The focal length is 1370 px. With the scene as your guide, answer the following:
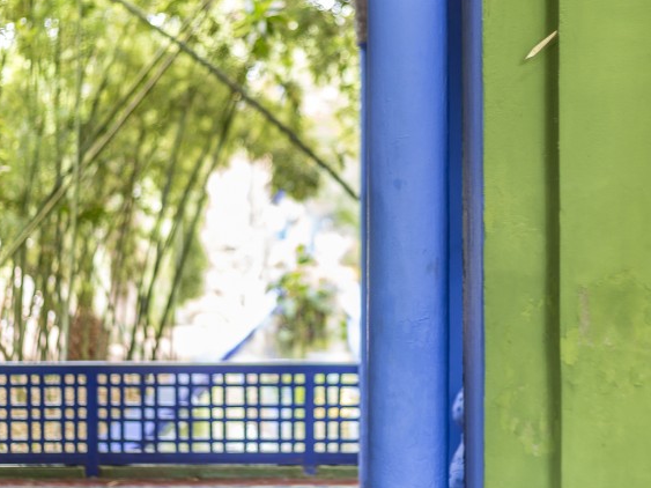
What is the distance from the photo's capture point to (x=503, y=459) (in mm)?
3633

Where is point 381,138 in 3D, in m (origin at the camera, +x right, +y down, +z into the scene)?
(0.15, -0.29, 3.79)

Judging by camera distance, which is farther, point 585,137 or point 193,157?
point 193,157

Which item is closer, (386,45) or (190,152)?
(386,45)

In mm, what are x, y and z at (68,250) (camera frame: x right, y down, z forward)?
(-1900, 47, 10164)

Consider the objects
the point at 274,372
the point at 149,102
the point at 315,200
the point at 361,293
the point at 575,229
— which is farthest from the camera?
the point at 315,200

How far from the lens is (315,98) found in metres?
17.6

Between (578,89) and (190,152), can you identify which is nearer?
(578,89)

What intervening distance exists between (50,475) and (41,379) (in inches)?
25.5

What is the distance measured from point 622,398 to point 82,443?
6.30 meters

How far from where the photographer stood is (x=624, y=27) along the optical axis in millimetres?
3561

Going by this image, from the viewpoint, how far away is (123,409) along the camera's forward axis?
9188mm

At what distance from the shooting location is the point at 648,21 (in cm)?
356

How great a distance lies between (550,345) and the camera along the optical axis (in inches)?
143

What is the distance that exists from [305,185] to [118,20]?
3409mm

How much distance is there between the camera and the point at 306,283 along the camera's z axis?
11528mm

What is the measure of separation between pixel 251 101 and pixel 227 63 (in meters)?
1.34

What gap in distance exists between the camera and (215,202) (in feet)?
51.9

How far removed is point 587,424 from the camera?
355 cm

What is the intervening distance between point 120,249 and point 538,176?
7.33 metres

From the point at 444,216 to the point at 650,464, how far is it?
34.6 inches

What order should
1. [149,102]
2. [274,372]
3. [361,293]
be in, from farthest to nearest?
1. [149,102]
2. [274,372]
3. [361,293]

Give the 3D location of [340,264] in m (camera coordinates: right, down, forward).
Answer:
(0.18, 0.24, 16.48)
